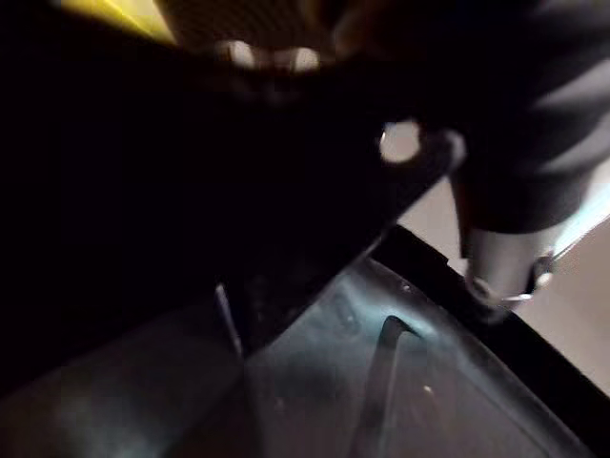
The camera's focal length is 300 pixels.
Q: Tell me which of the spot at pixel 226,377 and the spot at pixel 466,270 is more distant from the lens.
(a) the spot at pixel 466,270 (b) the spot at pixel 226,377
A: a
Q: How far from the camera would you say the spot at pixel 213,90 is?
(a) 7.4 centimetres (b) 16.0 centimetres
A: a
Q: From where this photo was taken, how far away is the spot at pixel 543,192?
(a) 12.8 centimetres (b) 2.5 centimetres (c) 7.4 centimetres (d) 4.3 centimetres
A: c
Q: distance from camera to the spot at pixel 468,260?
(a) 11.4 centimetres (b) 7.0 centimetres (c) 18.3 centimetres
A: a
